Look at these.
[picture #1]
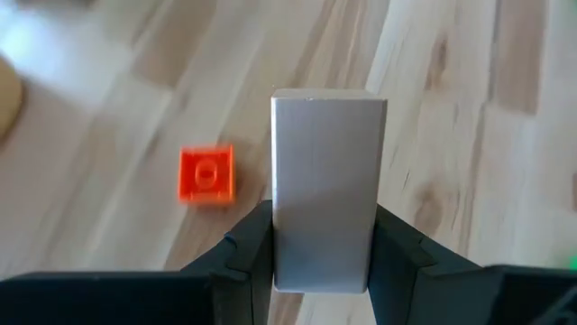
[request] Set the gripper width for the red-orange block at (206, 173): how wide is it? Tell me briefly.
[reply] It's about 3.4 cm across.
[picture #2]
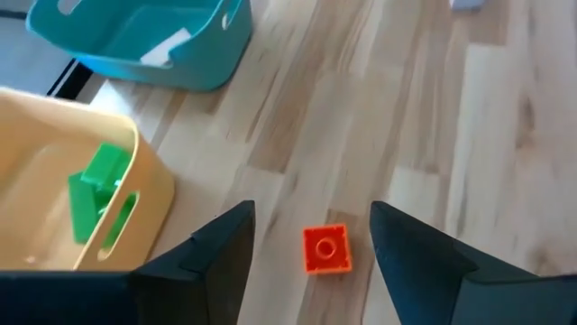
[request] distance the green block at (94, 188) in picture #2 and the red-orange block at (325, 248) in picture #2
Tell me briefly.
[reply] It comes to 19.8 cm.
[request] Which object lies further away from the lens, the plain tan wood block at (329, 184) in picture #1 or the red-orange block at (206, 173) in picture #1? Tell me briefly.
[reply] The red-orange block is further.
